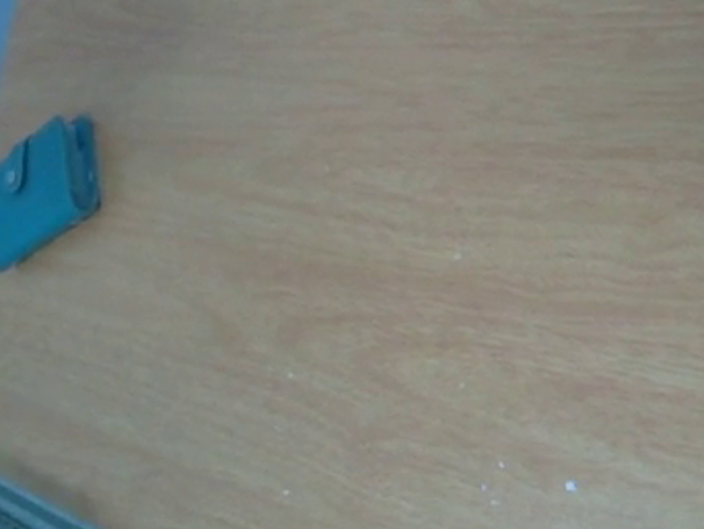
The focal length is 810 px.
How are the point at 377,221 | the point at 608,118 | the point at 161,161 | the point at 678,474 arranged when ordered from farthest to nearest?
1. the point at 161,161
2. the point at 377,221
3. the point at 608,118
4. the point at 678,474

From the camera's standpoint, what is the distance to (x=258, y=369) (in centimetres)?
44.7

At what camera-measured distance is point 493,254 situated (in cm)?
36.8

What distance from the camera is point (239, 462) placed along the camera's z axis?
0.444m

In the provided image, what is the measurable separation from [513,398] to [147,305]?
259 millimetres

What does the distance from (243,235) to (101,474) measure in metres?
0.179

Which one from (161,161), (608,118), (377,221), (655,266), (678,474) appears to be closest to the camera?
(678,474)

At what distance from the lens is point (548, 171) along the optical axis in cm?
35.8

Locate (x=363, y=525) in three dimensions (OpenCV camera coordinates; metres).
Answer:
(0.005, 0.126, 0.386)

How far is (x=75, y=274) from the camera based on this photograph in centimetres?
56.6

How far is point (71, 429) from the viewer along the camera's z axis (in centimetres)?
54.1

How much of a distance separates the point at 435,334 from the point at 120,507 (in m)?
0.243

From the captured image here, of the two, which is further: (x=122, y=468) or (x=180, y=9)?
(x=180, y=9)

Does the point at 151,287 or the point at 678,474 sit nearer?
the point at 678,474

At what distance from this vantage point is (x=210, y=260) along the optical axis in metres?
0.486

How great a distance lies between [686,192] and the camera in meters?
0.316

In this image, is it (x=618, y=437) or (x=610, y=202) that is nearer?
(x=618, y=437)

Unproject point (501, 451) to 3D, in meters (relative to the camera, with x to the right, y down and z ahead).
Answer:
(0.066, 0.082, 0.347)

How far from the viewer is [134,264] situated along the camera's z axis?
529 millimetres

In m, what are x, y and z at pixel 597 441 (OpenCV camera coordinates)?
(0.101, 0.073, 0.320)

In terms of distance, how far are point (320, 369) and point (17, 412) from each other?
0.897 ft

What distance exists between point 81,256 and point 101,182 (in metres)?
0.051

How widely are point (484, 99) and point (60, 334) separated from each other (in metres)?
0.337
